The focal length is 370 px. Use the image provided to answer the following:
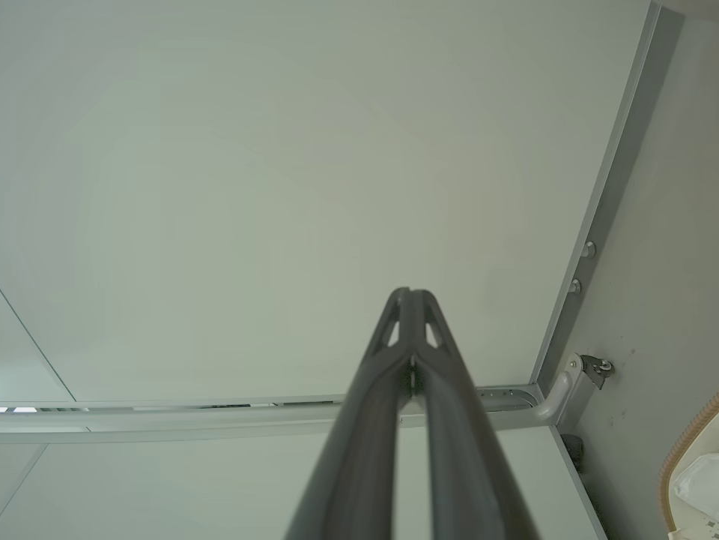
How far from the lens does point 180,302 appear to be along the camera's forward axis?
2.577 feet

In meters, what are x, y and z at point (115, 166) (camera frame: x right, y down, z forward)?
(-0.395, -0.168, 0.631)

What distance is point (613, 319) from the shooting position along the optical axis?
69.1cm

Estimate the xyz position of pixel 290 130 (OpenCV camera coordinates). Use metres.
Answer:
(-0.108, -0.225, 0.603)

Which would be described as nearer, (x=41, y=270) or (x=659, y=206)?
(x=659, y=206)

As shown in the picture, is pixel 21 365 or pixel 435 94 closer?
pixel 435 94

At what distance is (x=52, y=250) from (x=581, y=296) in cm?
108.6

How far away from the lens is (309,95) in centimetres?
57.5

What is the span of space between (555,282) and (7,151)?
1015 mm

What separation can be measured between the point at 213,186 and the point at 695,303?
0.795 meters

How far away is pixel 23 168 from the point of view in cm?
63.2

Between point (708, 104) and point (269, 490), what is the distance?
98.9cm

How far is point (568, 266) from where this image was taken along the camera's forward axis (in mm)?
728

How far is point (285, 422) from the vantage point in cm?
85.2

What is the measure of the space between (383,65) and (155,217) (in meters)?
0.467

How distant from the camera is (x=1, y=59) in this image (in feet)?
1.798

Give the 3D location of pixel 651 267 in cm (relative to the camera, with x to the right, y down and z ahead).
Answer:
(51.1, -0.4, 58.3)

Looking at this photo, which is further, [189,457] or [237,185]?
[189,457]

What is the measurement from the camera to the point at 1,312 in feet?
2.530

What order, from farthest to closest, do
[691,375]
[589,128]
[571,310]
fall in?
[571,310] → [589,128] → [691,375]

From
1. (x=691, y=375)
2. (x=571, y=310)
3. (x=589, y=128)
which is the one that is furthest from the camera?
(x=571, y=310)

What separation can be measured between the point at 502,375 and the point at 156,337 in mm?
817

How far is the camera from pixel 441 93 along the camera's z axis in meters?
0.563
